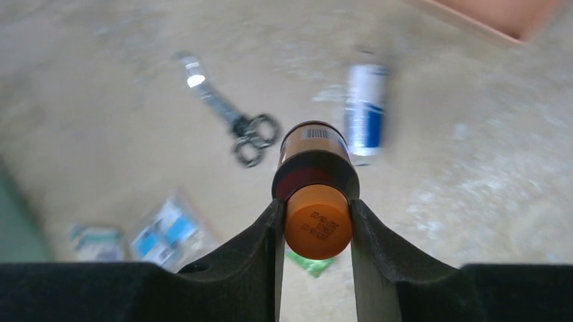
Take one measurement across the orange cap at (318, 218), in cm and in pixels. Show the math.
Physical size ~ 3.1 cm
Opposite edges: (318, 184), (318, 259)
Size in the image = 259 - 184 = 75 px
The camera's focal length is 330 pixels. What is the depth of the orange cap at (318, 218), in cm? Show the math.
Depth = focal length * physical size / size in the image = 330 * 3.1 / 75 = 13.6 cm
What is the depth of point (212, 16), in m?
0.33
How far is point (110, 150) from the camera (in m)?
0.41
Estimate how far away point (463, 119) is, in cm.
29.3
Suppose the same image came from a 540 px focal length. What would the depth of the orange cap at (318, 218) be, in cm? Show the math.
Depth = focal length * physical size / size in the image = 540 * 3.1 / 75 = 22.3 cm
